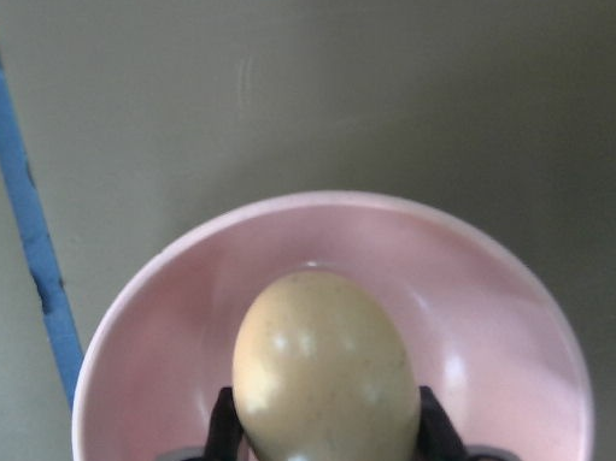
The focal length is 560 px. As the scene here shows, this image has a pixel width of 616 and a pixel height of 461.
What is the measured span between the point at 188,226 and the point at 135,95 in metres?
0.047

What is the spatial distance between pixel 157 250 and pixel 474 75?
12.1 cm

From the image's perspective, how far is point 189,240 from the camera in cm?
14.3

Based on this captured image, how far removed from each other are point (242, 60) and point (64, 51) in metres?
0.058

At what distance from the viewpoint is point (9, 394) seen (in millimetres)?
199

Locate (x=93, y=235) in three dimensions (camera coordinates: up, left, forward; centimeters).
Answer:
(-0.2, 7.4, 18.8)

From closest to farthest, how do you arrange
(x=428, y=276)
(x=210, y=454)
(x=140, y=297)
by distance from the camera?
(x=210, y=454)
(x=140, y=297)
(x=428, y=276)

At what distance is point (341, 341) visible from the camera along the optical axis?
131 mm

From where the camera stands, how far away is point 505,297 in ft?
0.513

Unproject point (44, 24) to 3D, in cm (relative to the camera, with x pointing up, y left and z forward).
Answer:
(6.7, 8.6, 17.6)

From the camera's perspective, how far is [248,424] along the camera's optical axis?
132 mm

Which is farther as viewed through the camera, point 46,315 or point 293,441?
point 46,315

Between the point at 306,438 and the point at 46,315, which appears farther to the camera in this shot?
the point at 46,315

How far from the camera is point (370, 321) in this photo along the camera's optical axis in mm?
136

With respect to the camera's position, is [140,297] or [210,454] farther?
[140,297]

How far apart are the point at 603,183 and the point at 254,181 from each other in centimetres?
11.7

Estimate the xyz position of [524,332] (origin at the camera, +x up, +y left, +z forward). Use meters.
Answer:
(-0.028, -0.060, 0.158)

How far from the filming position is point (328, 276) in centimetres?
14.4

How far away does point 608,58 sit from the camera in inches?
7.24

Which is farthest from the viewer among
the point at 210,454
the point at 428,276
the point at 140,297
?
the point at 428,276

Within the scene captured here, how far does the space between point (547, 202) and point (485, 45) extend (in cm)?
5.7

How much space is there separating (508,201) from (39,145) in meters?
0.159

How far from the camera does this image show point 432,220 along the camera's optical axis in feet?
0.473
